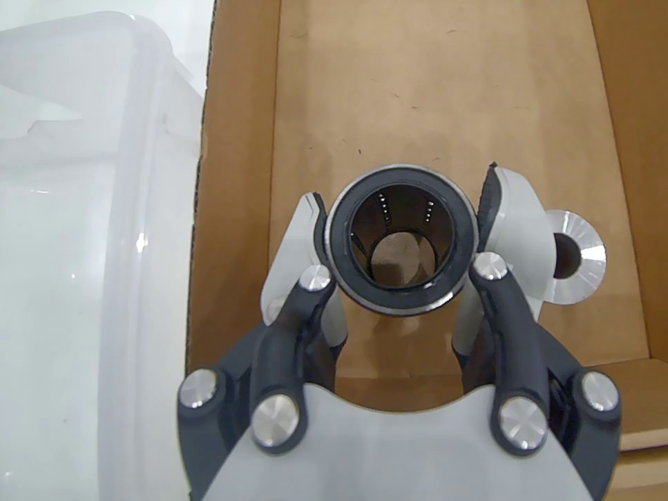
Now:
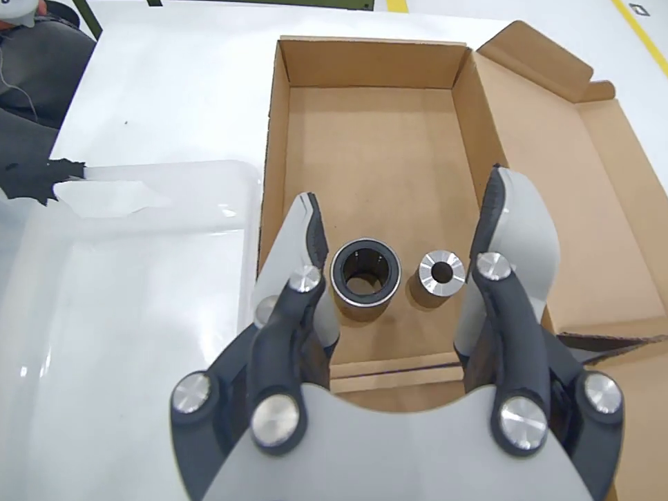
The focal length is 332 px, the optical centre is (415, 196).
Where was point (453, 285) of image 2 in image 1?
[580, 283]
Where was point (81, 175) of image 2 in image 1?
out of view
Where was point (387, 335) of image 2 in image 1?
[447, 339]
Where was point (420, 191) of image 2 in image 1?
[508, 90]
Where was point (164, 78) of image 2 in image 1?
out of view
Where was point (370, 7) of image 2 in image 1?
out of view
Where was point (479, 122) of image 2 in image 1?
out of view
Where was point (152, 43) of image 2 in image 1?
out of view
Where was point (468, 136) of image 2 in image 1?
out of view
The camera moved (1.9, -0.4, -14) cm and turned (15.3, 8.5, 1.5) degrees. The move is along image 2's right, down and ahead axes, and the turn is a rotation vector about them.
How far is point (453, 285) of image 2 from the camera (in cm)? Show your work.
Same point in image 1: (580, 283)
Lens distortion: small
Corrected for the turn = (580, 283) rotated by (-15.3, -8.5, -1.5) degrees = (540, 374)
Shift in y = 374 - 285 = 89 px
Pixels from centre = 374 - 196 = 178 px
Depth = (focal length * move down - pixels from centre * move ahead) / shift = (332 * (-0.4) - 178 * (-14)) / 89 = (-132.8 - (-2492)) / 89 = 2359.2 / 89 = 26.5 cm
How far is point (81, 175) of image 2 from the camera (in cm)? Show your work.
Same point in image 1: out of view, so can't triangulate
Depth: about 21.5 cm
